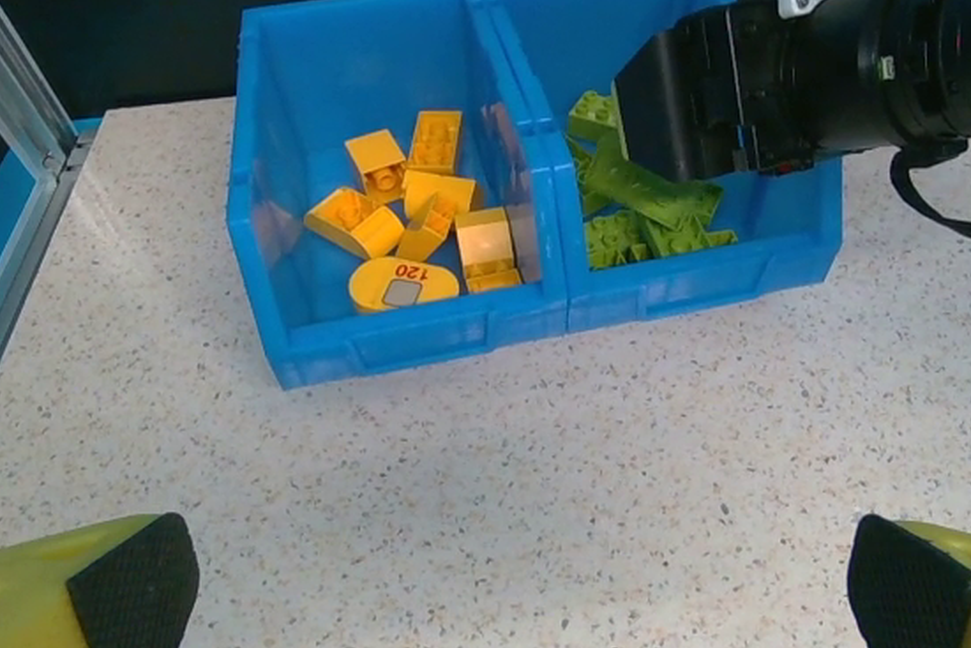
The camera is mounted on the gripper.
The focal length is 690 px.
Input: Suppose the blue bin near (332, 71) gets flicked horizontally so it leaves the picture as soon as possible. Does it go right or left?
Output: Left.
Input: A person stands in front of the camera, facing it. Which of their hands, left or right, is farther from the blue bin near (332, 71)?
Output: Left.
